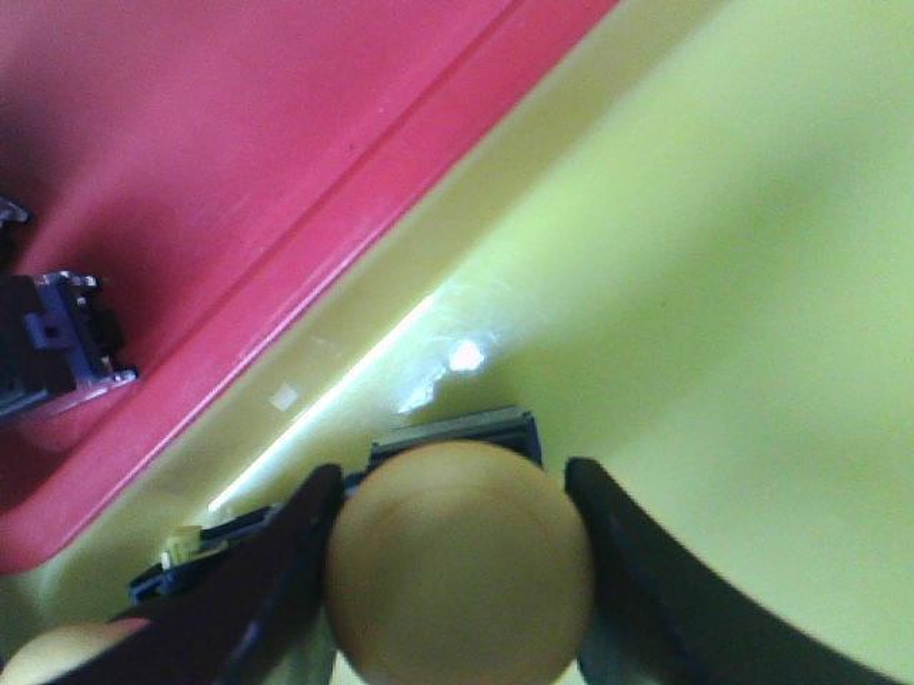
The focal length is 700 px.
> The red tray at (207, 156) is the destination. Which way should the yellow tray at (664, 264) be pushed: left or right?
Left.
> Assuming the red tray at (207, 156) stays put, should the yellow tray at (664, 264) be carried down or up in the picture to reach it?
Up.
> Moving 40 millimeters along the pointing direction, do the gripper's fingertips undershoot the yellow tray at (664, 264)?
Yep.
